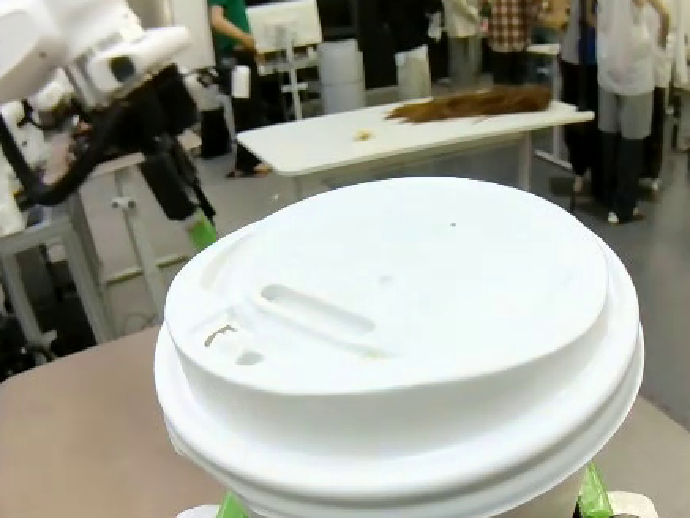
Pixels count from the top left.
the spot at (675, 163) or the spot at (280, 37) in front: The spot at (675, 163).
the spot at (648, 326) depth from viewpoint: 7.1ft.
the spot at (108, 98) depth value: 1.6ft.
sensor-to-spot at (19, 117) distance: 8.2ft.
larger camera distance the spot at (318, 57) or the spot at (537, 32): The spot at (318, 57).
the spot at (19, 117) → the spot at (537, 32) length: 12.2ft.
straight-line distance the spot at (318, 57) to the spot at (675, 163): 10.5ft.
